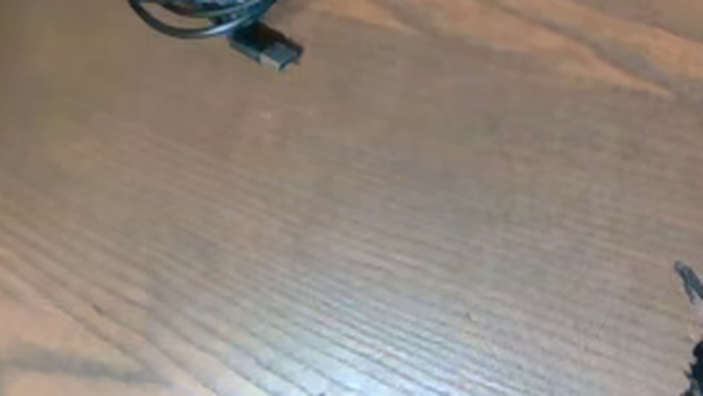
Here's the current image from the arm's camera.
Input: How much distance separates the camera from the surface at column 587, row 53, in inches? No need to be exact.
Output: 13 inches.
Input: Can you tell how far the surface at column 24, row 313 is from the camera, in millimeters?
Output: 420 millimeters.
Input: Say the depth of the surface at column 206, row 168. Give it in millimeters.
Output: 389 millimeters.
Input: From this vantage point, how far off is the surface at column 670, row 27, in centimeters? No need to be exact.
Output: 32 centimeters.
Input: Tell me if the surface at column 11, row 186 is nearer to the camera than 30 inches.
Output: Yes.
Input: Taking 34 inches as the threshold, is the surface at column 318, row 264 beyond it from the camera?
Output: No.
